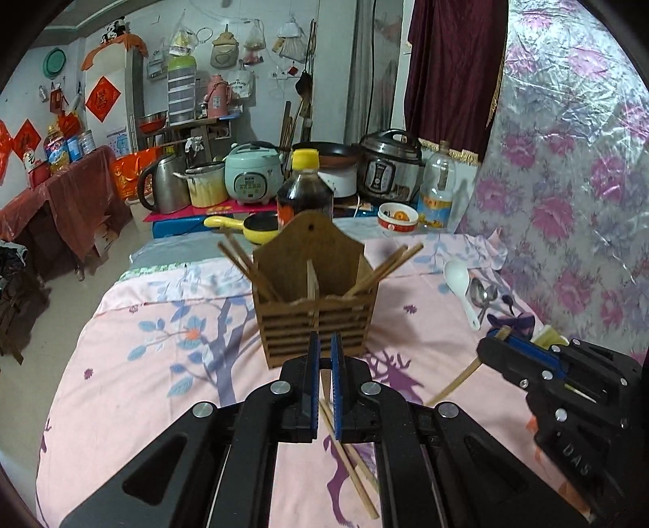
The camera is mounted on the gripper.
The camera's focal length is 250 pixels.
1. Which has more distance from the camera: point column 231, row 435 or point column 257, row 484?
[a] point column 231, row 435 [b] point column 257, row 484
a
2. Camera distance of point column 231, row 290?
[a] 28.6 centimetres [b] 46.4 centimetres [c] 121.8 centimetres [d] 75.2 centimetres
b
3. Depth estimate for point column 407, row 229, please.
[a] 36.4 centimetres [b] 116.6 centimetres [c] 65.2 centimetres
c
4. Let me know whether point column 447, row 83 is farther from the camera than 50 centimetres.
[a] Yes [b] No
a
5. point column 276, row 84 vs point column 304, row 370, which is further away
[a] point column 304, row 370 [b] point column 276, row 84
b
